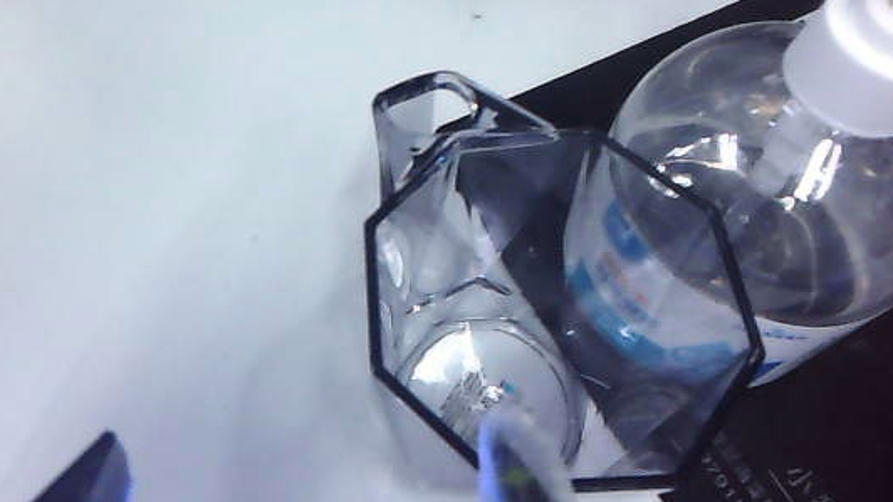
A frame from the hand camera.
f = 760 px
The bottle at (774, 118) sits 14.0 cm from the gripper's fingertips.
